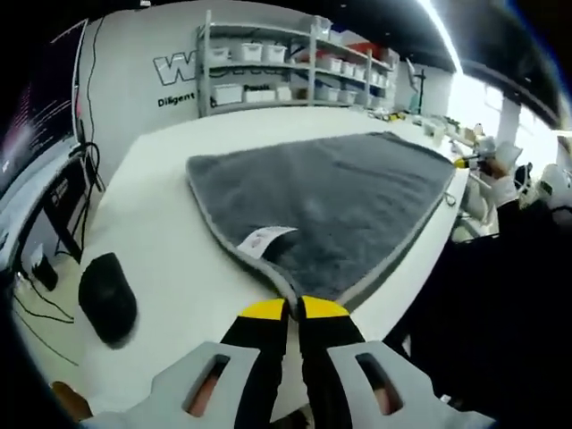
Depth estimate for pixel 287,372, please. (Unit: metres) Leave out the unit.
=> 0.091
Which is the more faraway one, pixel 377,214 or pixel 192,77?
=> pixel 192,77
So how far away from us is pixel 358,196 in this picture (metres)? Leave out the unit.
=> 0.252
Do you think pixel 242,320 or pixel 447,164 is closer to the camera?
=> pixel 242,320
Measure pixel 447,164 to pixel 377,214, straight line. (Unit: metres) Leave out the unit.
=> 0.463
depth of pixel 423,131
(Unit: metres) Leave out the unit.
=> 1.001
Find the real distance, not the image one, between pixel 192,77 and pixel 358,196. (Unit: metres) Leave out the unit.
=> 2.770
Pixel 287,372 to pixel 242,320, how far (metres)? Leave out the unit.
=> 0.056
